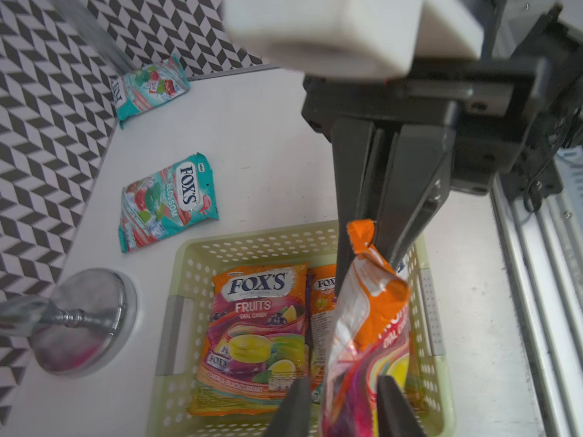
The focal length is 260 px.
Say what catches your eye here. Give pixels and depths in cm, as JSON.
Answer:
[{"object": "orange candy bag", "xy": [363, 321], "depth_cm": 9.2}, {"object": "basket", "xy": [255, 333], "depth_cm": 30.9}]

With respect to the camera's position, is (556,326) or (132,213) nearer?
(556,326)

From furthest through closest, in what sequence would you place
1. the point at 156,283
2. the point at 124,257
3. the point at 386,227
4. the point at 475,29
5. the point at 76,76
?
the point at 76,76 > the point at 124,257 > the point at 156,283 > the point at 386,227 > the point at 475,29

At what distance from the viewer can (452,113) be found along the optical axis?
0.09 metres

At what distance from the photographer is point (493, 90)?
0.09m

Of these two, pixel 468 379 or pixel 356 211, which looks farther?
pixel 468 379

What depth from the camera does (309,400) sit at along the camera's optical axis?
0.08m

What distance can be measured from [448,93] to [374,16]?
0.06 meters

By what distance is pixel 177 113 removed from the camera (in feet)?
1.89

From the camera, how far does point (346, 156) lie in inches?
4.70

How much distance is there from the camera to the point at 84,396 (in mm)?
393

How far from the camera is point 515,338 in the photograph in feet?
0.85

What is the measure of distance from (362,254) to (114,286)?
1.430ft

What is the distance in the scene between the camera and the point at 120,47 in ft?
2.04

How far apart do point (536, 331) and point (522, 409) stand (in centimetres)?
8.1

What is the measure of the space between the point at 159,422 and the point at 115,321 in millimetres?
177

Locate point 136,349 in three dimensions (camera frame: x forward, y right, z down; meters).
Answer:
(0.396, -0.218, 0.178)

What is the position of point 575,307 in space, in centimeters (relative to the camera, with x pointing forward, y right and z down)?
(25.0, 33.2, 9.6)
